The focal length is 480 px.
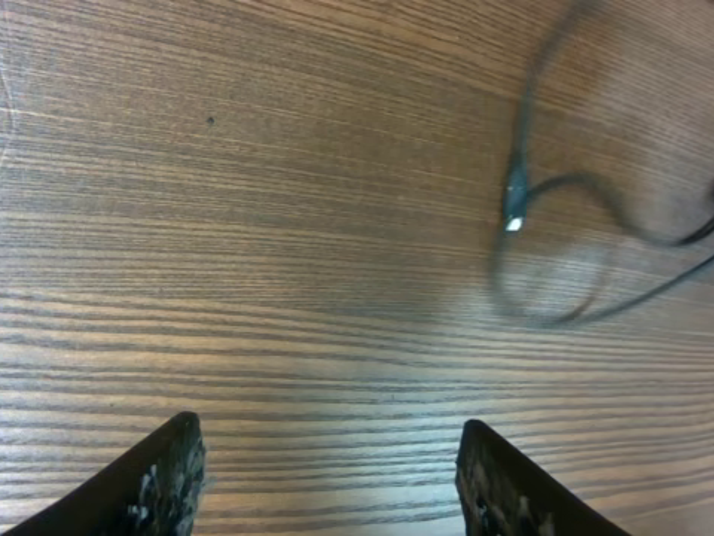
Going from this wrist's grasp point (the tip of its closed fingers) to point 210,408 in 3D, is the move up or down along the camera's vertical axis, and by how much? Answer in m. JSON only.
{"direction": "down", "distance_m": 0.029}

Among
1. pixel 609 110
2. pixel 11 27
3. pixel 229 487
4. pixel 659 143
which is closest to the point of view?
pixel 11 27

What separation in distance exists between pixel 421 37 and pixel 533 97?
0.073 meters

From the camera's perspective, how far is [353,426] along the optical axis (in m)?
0.247

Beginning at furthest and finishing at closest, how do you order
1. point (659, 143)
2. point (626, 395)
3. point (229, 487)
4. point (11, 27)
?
point (626, 395) → point (659, 143) → point (229, 487) → point (11, 27)

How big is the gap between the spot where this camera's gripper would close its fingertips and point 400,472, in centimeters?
19.1

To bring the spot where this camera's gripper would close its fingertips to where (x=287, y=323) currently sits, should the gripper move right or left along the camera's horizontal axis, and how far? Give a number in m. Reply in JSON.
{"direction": "left", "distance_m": 0.027}

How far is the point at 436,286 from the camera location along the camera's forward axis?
0.252 metres

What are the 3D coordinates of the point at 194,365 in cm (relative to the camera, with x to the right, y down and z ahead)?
(-7.0, 4.2, 20.5)

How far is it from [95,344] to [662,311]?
0.350 metres

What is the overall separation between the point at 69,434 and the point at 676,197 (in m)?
0.369

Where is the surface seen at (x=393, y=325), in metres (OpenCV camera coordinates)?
(0.018, 0.029, 0.246)

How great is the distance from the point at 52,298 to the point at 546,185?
0.809 feet

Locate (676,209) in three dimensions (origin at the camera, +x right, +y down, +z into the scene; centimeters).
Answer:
(21.0, -3.9, 32.5)

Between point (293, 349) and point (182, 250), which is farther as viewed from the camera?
point (293, 349)

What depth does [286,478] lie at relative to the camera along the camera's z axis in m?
0.236

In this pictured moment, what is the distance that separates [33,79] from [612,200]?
30.0 centimetres

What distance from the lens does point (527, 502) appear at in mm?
65

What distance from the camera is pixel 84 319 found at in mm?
183

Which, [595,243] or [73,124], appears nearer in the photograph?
[73,124]

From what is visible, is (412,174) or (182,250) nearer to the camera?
(182,250)

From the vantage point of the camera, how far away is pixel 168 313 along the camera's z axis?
196mm

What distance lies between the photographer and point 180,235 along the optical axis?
19.3cm

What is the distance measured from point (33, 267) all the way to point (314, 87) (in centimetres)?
13.1

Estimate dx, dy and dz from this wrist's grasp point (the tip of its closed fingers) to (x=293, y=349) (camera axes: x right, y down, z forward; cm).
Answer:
(-2.5, 0.4, 12.9)

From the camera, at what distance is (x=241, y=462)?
22.4 cm

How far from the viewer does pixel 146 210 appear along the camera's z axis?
185 mm
